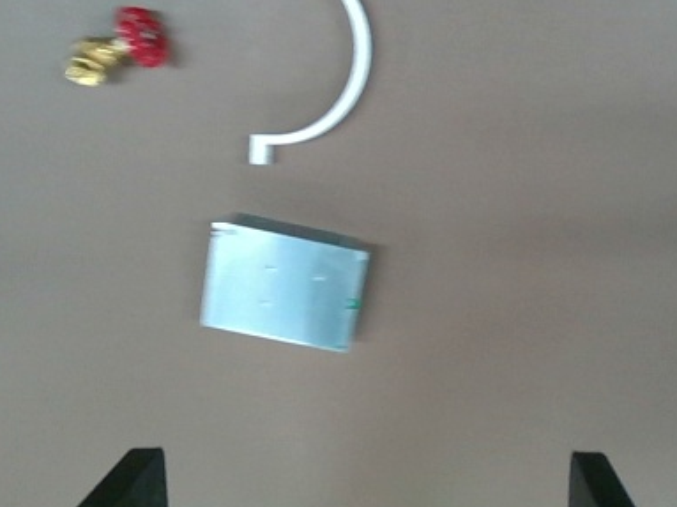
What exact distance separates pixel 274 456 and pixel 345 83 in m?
0.38

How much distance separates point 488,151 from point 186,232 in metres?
0.28

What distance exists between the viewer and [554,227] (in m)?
0.60

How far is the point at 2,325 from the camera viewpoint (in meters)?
0.69

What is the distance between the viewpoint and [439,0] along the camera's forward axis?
552mm

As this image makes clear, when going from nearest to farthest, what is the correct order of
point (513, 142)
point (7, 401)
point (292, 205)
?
1. point (513, 142)
2. point (292, 205)
3. point (7, 401)

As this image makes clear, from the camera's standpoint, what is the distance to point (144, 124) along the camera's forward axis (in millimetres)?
612

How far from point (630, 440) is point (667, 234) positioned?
0.21 metres

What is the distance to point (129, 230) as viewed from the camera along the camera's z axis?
645 millimetres

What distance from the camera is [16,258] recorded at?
2.181 ft

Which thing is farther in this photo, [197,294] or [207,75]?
[197,294]

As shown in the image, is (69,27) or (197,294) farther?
(197,294)

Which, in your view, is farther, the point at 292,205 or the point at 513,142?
the point at 292,205

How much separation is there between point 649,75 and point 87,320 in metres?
0.56

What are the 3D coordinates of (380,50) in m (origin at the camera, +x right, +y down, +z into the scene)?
(0.036, -0.171, 0.570)

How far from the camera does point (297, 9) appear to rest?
0.57 metres

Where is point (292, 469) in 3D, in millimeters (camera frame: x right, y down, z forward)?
(-45, 217, 707)

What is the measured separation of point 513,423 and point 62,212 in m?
0.47

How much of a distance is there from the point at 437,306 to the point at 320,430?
17.4cm

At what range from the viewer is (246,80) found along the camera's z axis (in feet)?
1.94

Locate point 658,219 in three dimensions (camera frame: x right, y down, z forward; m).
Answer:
(0.288, -0.030, 0.591)

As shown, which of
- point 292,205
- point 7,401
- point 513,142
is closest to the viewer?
point 513,142

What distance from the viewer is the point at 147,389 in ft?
2.28
